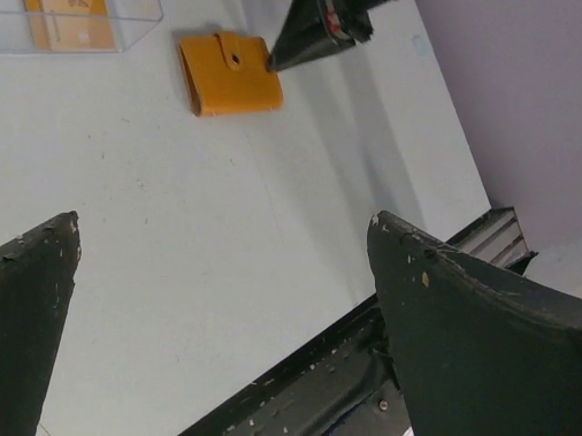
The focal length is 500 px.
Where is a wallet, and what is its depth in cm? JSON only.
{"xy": [235, 88], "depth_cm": 46.8}
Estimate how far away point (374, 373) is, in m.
0.504
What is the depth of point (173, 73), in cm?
44.8
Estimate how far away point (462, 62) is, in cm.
78.0
